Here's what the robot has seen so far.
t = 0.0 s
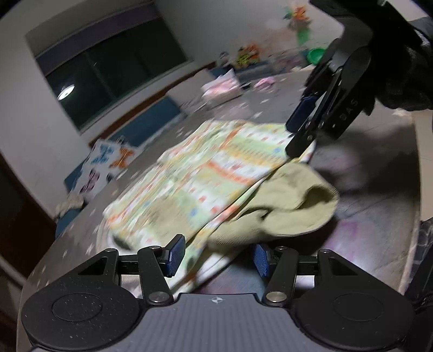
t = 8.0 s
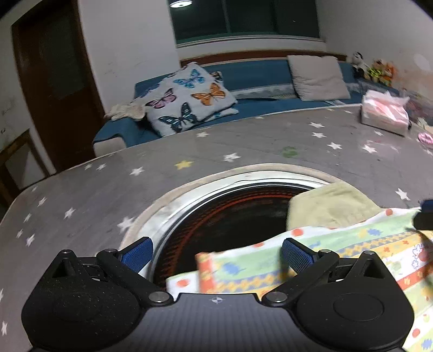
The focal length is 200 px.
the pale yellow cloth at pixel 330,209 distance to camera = 18.5 centimeters.
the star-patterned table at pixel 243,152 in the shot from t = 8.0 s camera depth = 30.8 centimeters.
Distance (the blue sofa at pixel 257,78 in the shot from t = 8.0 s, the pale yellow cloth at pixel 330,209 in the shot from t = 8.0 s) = 170.0 centimeters.
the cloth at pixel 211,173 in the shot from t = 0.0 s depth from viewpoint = 26.6 centimeters.
